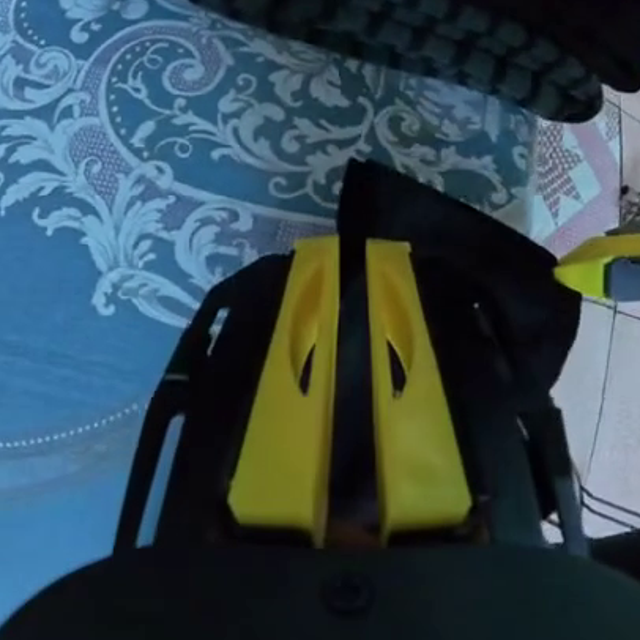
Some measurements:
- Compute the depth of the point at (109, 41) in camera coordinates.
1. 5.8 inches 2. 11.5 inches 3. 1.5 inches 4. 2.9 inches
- 2.
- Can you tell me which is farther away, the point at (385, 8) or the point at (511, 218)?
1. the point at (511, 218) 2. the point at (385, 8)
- 1.
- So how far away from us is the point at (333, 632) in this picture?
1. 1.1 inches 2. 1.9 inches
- 2.
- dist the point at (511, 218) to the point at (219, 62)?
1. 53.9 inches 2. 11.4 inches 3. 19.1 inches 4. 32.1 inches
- 2.
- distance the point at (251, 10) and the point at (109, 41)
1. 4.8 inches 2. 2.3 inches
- 1.
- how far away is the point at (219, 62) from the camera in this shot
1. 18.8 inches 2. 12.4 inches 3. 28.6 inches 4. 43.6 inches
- 2.
